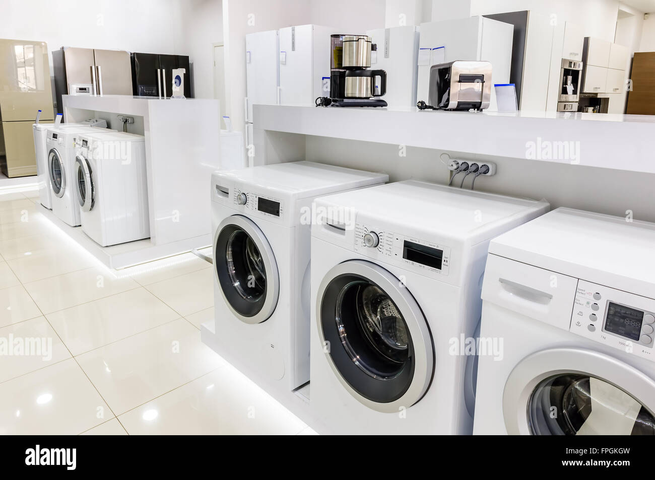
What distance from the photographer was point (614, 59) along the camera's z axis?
614 cm

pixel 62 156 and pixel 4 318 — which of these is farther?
pixel 62 156

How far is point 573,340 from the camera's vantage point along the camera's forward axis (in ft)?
3.73

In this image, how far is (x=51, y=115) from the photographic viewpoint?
22.4 ft

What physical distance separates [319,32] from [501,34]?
2.25 m

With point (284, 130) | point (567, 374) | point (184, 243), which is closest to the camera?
point (567, 374)

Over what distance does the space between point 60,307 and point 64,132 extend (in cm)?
205

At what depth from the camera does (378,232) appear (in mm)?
1508

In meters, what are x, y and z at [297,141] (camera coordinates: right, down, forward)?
(-0.17, -0.56, 2.65)

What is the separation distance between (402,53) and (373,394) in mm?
3688

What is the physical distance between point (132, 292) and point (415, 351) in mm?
2433

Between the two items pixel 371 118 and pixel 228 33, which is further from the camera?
pixel 228 33

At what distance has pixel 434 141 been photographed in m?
1.69

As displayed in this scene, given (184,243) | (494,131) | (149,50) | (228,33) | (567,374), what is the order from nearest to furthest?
(567,374), (494,131), (184,243), (228,33), (149,50)

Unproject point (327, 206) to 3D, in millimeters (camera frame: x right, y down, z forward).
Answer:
(1, -121, 1669)

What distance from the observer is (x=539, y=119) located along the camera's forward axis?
1.39m

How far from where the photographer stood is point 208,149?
13.2 ft

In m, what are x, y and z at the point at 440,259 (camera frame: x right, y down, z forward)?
(0.33, 0.06, 1.35)

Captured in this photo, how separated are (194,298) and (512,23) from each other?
3.59 metres

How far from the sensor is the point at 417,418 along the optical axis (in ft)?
4.95

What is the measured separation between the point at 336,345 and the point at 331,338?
0.11 feet

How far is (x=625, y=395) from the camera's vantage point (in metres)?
1.12

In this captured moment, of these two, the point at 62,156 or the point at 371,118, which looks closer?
the point at 371,118
